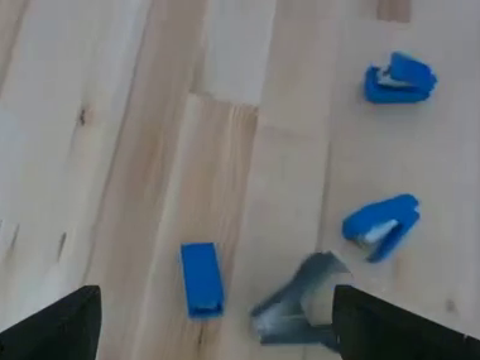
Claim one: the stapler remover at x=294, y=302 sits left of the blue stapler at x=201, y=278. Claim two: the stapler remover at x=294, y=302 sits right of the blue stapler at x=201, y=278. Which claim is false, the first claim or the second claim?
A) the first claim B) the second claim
A
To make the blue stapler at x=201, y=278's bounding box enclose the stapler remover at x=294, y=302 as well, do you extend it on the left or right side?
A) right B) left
A
